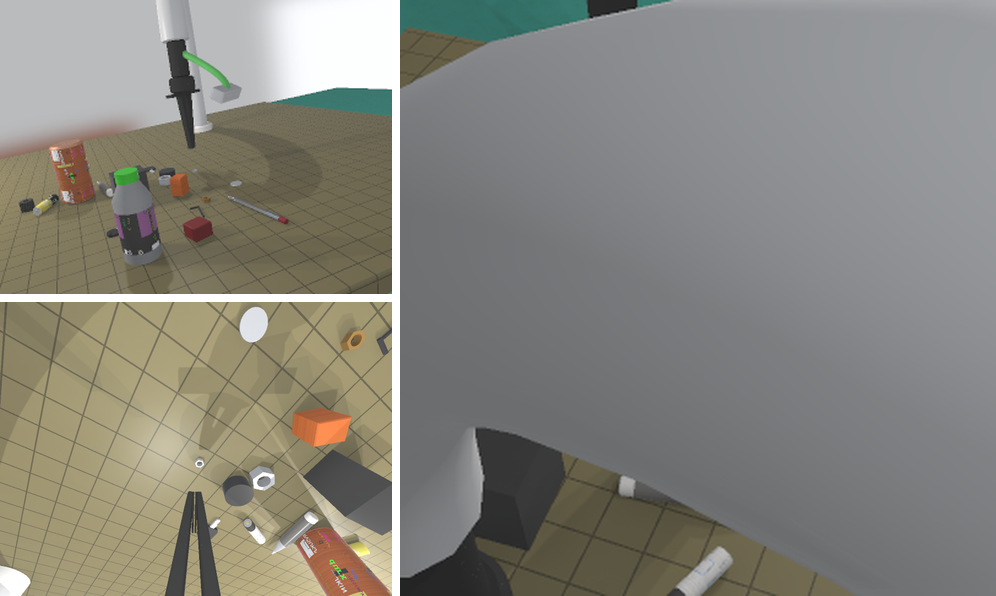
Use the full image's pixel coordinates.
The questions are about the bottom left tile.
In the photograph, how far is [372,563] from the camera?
11.92 inches

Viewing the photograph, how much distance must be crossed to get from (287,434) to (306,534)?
18.7 cm

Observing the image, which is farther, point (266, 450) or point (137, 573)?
point (137, 573)

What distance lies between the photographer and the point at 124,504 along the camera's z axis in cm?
21.5

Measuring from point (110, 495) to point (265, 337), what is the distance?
0.819 ft

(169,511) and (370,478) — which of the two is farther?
(169,511)

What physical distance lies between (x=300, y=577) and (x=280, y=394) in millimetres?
394

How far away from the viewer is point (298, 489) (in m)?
0.209

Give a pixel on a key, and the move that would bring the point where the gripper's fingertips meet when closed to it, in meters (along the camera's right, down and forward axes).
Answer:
(213, 528), offset (0.029, 0.082, 0.098)

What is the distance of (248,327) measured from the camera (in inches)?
4.90

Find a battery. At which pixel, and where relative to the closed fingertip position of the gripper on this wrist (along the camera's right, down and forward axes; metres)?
[254,531], offset (0.089, 0.080, 0.087)

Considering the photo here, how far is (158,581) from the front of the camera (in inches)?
12.42

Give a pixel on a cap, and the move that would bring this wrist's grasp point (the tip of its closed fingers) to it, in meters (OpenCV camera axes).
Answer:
[238,490], offset (0.052, 0.007, 0.045)

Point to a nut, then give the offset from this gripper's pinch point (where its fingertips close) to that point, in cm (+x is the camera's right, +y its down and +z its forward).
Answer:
(200, 464), offset (0.7, -2.5, 4.6)

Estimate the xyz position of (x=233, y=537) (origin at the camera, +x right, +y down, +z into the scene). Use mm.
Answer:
(62, 149, 254)

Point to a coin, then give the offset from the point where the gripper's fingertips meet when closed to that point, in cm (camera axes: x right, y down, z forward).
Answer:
(253, 325), offset (4.9, -14.5, -1.5)

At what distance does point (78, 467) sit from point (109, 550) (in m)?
0.172

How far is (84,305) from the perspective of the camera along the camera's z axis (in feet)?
0.386

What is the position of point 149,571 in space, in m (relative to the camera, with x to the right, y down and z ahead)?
(-0.092, 0.240, 0.296)

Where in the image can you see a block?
(320, 426)

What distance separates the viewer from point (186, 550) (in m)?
0.092

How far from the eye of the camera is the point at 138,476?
19.3 cm
